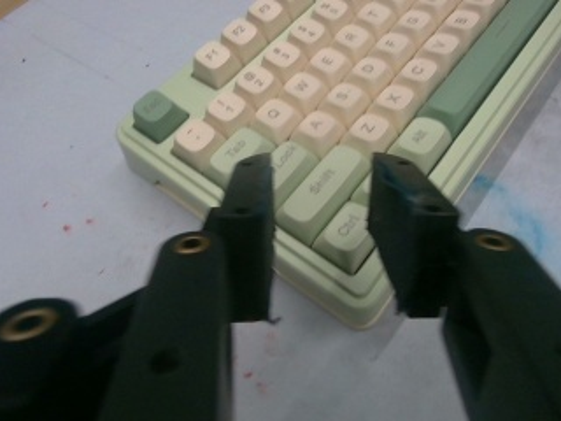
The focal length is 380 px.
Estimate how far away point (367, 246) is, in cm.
13.1
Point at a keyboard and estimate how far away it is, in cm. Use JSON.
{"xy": [328, 81], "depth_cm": 16.9}
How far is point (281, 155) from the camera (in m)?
0.15
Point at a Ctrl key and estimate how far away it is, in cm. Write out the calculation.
Location: (160, 116)
Edge pixels: (140, 131), (171, 100)
Size in pixels = √((171 - 140)² + (131 - 100)²) = 44 px
Real size ≈ 1.9 cm
Depth = focal length × real size / size in pixels = 380 × 1.9 / 44 = 16.4 cm
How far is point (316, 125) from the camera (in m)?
0.15
